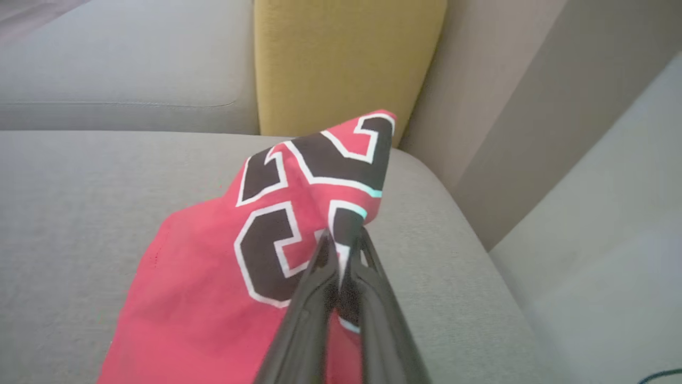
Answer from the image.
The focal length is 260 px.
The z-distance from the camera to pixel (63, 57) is 49.1 cm.
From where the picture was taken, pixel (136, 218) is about 25.3 cm away.
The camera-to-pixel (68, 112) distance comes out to 44.7 cm.
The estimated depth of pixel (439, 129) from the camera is 49.3 cm.
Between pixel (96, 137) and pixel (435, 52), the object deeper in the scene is pixel (435, 52).
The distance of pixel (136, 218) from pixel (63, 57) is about 53.7 cm.
